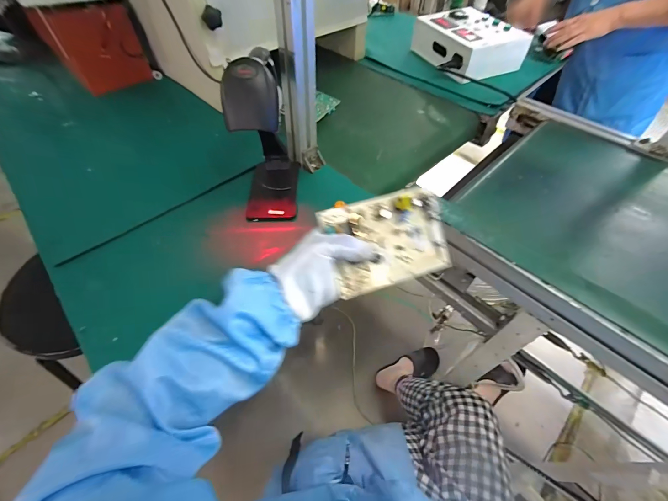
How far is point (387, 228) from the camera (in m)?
0.328
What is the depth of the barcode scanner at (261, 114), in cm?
44.5
